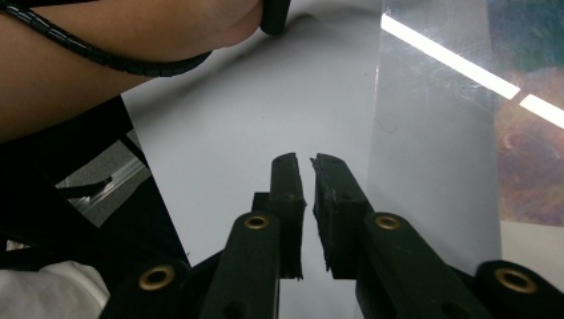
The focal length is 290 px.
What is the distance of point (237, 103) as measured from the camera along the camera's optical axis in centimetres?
24.9

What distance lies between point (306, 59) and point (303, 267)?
0.173m

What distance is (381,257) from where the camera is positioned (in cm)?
6.2

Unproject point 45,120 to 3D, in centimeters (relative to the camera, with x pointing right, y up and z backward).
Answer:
(-20.0, 3.3, -24.4)

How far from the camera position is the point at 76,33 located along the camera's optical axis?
0.692ft

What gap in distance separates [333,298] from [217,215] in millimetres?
89

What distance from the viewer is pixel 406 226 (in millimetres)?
71

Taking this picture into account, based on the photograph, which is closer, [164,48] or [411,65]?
[411,65]

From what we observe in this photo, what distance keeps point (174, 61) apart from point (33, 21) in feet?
0.309

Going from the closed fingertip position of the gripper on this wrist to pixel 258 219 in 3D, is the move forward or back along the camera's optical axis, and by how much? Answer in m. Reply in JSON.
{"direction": "back", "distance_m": 0.037}

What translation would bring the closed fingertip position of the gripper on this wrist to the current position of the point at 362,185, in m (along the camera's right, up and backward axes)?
(0.037, -0.008, -0.051)

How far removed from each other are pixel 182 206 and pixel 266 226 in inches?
5.90

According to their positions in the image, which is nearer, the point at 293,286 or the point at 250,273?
the point at 250,273

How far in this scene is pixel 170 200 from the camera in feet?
0.700

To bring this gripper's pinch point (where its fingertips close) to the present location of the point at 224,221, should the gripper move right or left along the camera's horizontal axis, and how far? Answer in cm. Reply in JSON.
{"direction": "left", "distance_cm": 4.5}

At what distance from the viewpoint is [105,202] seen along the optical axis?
138.7 cm

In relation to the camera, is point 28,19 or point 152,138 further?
point 152,138

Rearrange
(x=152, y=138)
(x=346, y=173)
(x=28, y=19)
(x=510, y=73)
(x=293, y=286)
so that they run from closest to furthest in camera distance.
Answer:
(x=346, y=173) → (x=293, y=286) → (x=510, y=73) → (x=28, y=19) → (x=152, y=138)

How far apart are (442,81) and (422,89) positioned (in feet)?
0.042

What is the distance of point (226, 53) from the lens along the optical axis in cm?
30.4

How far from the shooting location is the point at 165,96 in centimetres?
30.2

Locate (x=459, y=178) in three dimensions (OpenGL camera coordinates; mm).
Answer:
(90, -10, -146)

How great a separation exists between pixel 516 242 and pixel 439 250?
0.099ft

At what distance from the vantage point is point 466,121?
162mm

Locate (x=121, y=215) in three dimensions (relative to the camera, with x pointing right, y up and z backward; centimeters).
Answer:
(-19.5, -7.0, -35.1)

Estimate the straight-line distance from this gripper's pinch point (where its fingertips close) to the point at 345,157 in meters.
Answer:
0.073

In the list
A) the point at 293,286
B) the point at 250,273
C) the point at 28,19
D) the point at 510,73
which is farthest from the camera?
the point at 28,19
